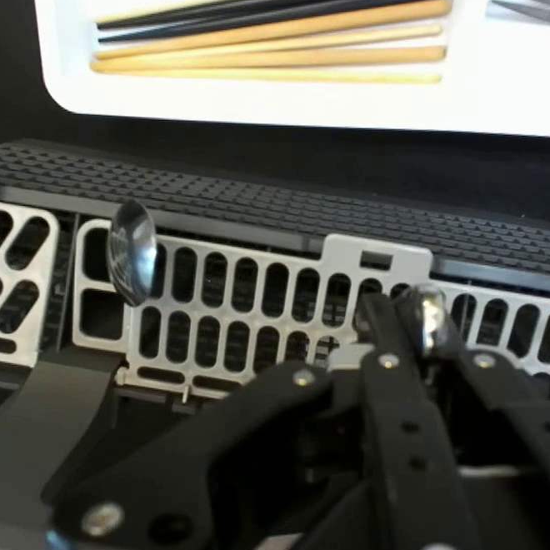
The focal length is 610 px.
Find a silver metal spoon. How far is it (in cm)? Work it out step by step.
Pixel: (132, 253)
Opposite edges: (132, 199), (132, 305)
Size in the image = 305 - 199 = 106 px
Physical size ≈ 3.8 cm
Depth = focal length * physical size / size in the image = 610 * 3.8 / 106 = 21.9 cm
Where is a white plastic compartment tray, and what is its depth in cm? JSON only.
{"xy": [276, 99], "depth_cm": 34.0}
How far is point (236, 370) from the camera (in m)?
0.260
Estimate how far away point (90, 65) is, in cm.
35.0
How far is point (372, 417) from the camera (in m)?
0.101
